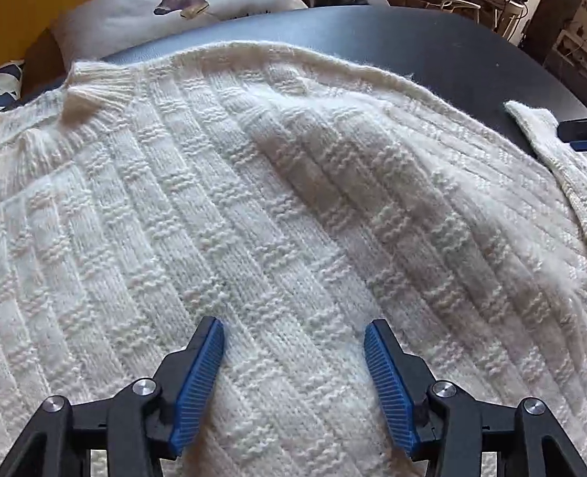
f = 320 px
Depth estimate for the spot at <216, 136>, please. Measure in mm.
about 173 mm
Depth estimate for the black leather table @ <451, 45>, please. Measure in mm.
about 310 mm
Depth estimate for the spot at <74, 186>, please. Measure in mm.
about 144 mm
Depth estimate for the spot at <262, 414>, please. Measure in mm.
about 103 mm
